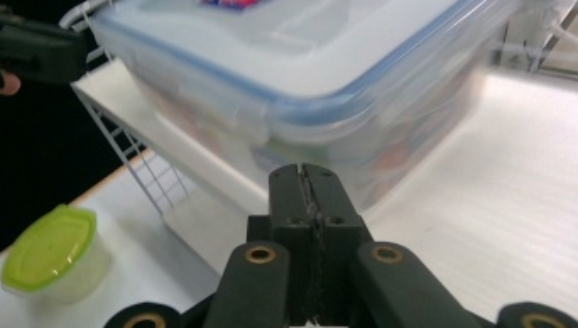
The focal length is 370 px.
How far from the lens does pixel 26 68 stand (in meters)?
0.230

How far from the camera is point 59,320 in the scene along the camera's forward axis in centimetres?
38.0

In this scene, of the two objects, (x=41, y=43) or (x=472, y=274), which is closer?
(x=41, y=43)

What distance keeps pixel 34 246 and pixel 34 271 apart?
3.8 centimetres

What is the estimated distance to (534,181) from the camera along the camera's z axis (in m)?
0.338

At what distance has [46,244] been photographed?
38.3cm

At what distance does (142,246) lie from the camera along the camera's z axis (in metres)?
0.430

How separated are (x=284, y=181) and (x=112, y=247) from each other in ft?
1.371

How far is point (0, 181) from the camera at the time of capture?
0.857 meters

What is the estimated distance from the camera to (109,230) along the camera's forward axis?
462mm

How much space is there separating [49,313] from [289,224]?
436mm

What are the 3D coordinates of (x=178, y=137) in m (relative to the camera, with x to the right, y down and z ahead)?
(-0.071, -0.017, 0.233)

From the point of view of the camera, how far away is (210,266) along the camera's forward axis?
384mm

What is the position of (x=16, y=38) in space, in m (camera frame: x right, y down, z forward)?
(-0.165, -0.076, 0.212)

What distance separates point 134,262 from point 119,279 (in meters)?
0.024

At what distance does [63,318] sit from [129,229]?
12.2 cm

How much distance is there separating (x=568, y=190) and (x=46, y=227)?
528 mm

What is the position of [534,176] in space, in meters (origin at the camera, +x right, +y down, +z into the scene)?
(0.221, 0.012, 0.341)

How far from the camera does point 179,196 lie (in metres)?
0.478

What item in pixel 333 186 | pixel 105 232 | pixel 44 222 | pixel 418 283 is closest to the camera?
pixel 418 283

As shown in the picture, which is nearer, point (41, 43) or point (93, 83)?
point (41, 43)

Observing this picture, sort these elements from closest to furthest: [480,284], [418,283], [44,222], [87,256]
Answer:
[418,283]
[480,284]
[87,256]
[44,222]

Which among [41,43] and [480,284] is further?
[480,284]
